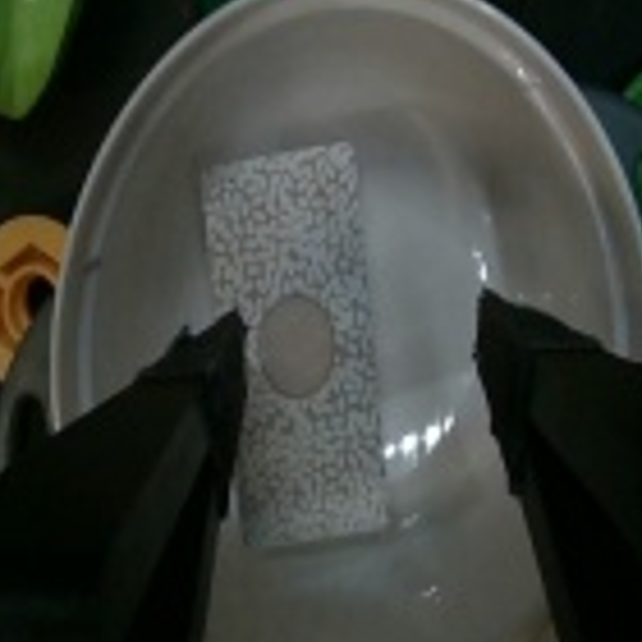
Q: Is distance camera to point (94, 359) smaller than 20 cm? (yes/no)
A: yes
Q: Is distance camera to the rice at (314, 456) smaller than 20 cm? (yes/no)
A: yes
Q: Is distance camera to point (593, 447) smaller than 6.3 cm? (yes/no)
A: no
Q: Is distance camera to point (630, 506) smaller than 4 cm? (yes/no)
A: no
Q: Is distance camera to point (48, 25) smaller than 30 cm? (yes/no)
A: yes
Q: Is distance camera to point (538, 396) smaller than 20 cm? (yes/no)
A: yes
